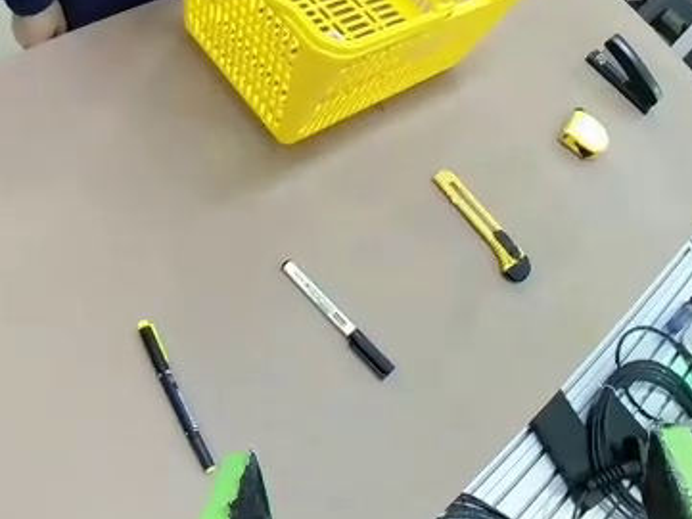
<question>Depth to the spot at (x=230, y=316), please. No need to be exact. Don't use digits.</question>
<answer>Fifty-nine centimetres</answer>
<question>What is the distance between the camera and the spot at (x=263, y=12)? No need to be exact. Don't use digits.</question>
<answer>Fifty-six centimetres</answer>
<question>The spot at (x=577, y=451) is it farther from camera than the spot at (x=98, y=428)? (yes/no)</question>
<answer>Yes</answer>
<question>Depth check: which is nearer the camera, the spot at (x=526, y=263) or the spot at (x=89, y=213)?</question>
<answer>The spot at (x=89, y=213)</answer>
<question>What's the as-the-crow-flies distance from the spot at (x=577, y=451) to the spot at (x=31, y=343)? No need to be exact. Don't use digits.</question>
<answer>Sixty-two centimetres</answer>
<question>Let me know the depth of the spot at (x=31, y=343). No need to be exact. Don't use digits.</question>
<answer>Fifty-three centimetres</answer>
